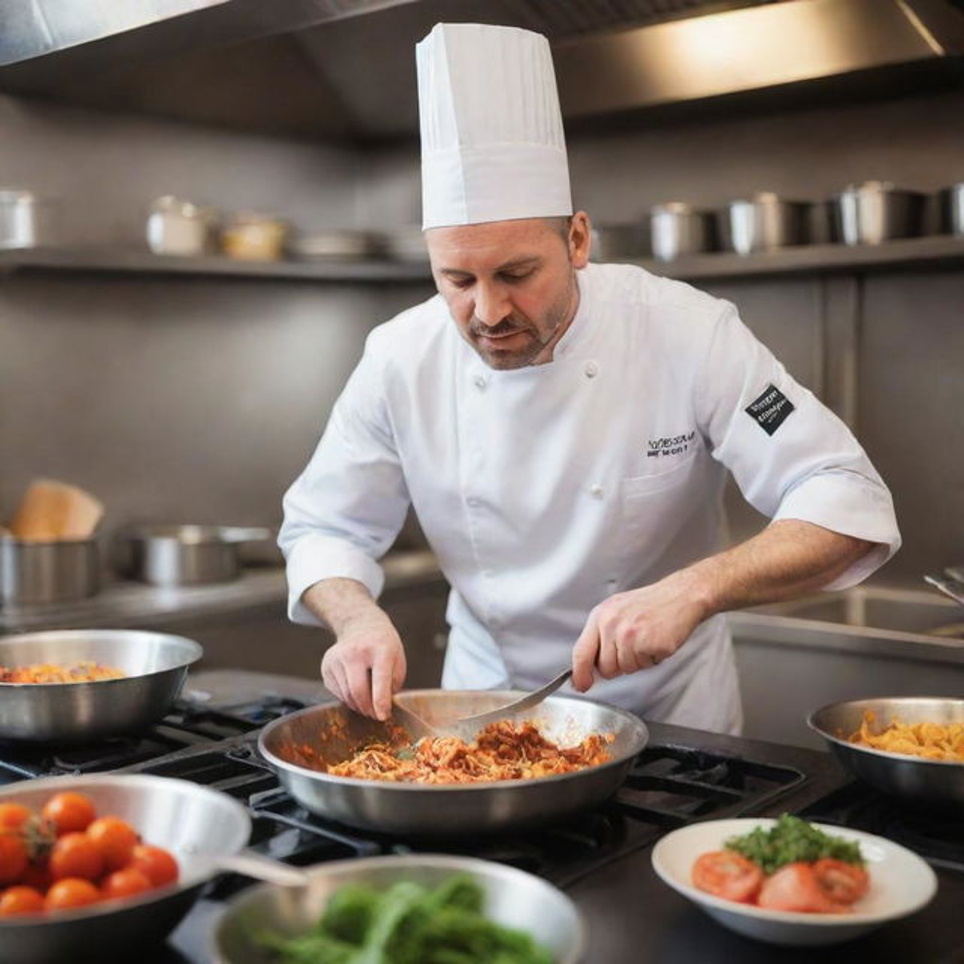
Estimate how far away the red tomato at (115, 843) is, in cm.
112.3
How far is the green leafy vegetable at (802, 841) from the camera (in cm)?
117.9
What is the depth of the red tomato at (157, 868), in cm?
113.3
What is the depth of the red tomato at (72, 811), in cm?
118.3
